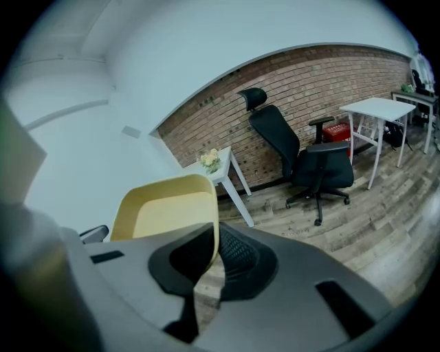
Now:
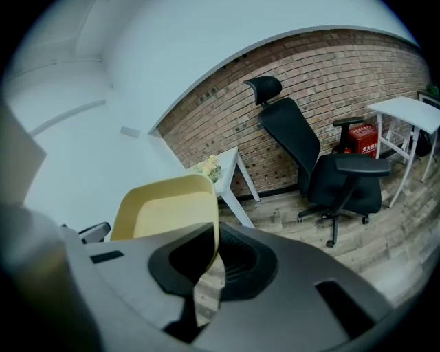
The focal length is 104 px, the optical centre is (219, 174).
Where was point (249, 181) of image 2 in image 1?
[241, 176]
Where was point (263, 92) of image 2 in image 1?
[252, 101]
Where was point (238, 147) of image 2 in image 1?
[231, 146]
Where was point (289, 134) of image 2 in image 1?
[272, 132]
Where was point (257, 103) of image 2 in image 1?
[247, 109]
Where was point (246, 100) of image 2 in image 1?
[238, 106]
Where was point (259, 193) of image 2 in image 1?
[250, 188]
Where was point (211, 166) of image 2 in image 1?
[213, 157]
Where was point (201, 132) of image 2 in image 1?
[199, 133]
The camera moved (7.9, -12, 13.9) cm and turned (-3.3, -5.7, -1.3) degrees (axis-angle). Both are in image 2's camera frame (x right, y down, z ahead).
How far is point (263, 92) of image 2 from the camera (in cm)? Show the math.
In image 1: (252, 101)
Lens distortion: too large to triangulate
Depth ≈ 48.4 cm
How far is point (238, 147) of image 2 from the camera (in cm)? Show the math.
In image 1: (231, 146)
Lens distortion: small
With the camera's turn undone = (231, 146) rotated by (3.3, 5.7, 1.3) degrees = (243, 139)
Shift in y = 139 − 147 = -8 px, too small to triangulate
Depth ≈ 102.8 cm
